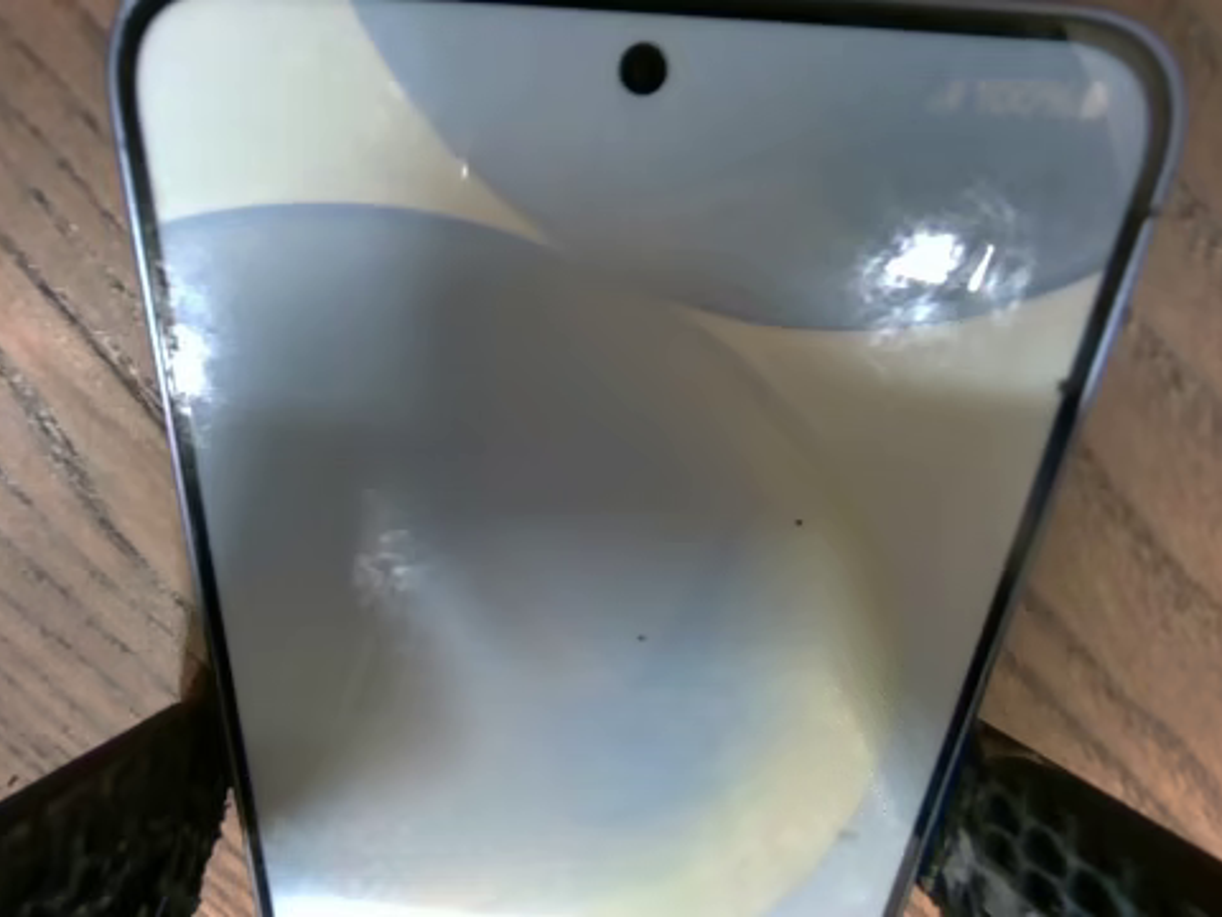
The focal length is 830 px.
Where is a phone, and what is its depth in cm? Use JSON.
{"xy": [637, 278], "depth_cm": 6.8}
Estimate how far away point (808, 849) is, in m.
0.10
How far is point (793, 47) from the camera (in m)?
0.06
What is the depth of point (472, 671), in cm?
8.6
